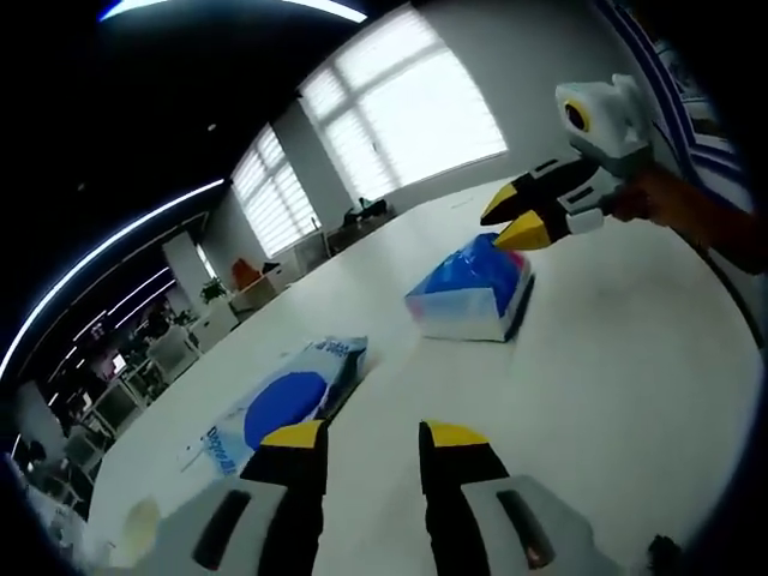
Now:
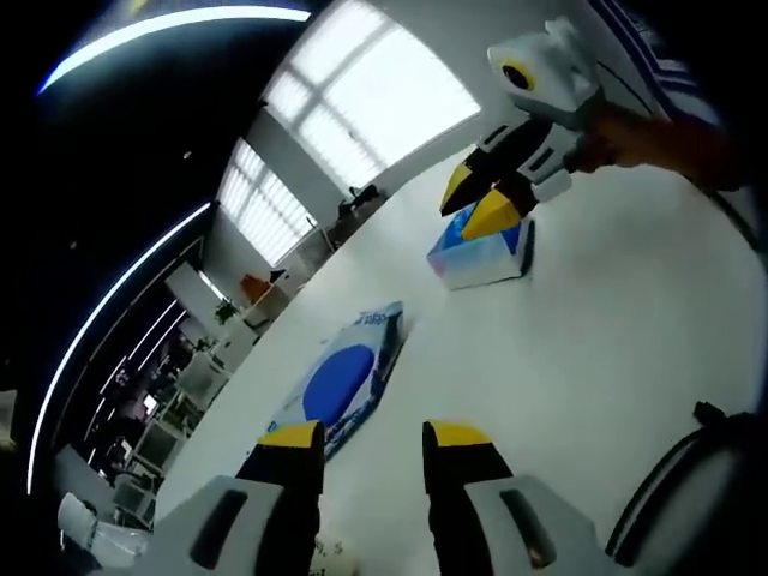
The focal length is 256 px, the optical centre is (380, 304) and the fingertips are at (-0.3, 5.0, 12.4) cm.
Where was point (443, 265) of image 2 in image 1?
[421, 310]
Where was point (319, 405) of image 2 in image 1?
[261, 423]
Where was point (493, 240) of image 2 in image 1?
[482, 295]
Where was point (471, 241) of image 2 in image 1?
[457, 290]
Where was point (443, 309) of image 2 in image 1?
[411, 355]
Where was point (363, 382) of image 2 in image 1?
[308, 413]
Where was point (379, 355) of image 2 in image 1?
[330, 390]
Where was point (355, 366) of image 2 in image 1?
[305, 394]
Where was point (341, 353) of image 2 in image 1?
[294, 376]
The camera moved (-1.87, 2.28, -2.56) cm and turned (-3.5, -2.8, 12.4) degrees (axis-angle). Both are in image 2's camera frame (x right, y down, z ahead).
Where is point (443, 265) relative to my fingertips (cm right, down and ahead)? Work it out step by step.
Match in image 1: (421, 310)
Lens distortion: small
Corrected for the turn = (421, 310) rotated by (3.5, 2.8, -12.4) degrees = (433, 284)
Shift in y = 284 - 265 = 19 px
Pixels from centre = 284 - 304 = -20 px
Depth = (focal length × move down - pixels from centre × move ahead) / shift = (256 × 2.28 - (-20) × (-2.56)) / 19 = (583.68 - 51.2) / 19 = 532.48 / 19 = 28.0 cm
Right of the camera ≈ 7.1 cm
Down from the camera ≈ -4.4 cm
Offset = (right, down, depth) - fingertips = (7.1, -4.4, 28.0) - (-0.3, 5.0, 12.4) = (7.4, -9.4, 15.6) cm
If I closed now, would that point be between the fingertips? no
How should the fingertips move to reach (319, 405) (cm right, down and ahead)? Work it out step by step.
Match in image 1: (261, 423)
Lens distortion: too large to triangulate
Depth by eye ≈ 26.8 cm
Right of the camera ≈ -6.9 cm
Down from the camera ≈ 11.3 cm
Offset = (right, down, depth) - fingertips = (-6.9, 11.3, 26.8) - (-0.3, 5.0, 12.4) = (-6.6, 6.3, 14.4) cm
If I closed now, would that point be between the fingertips? no
